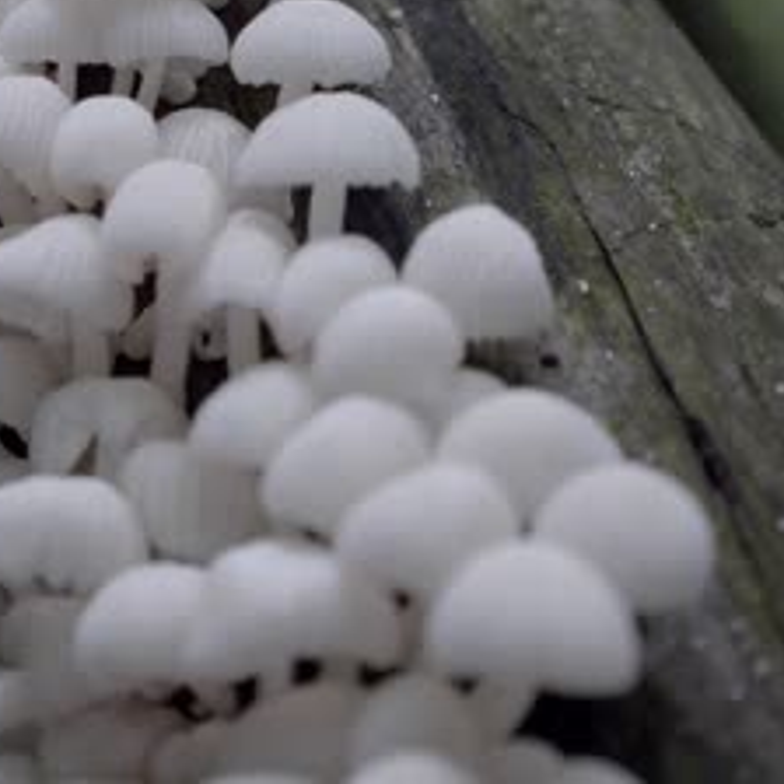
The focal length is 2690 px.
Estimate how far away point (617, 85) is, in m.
0.267
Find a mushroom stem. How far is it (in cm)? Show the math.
Location: (173, 334)
Edges: (169, 393), (173, 267)
Span in pixels = sqrt((173 - 169)^2 + (393 - 267)^2) = 126 px
Physical span ≈ 1.1 cm
Depth = focal length * physical span / span in pixels = 2690 * 1.1 / 126 = 23.5 cm
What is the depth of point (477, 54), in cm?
26.6
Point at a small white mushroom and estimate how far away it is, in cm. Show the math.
Location: (166, 246)
Edges: (162, 162), (169, 393)
Span in pixels = sqrt((169 - 162)^2 + (393 - 162)^2) = 231 px
Physical span ≈ 1.9 cm
Depth = focal length * physical span / span in pixels = 2690 * 1.9 / 231 = 22.1 cm
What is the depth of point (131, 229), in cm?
22.5
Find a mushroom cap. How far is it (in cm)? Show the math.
Location: (533, 624)
Edges: (432, 607), (638, 642)
Span in pixels = sqrt((638 - 432)^2 + (642 - 607)^2) = 209 px
Physical span ≈ 1.5 cm
Depth = focal length * physical span / span in pixels = 2690 * 1.5 / 209 = 19.3 cm
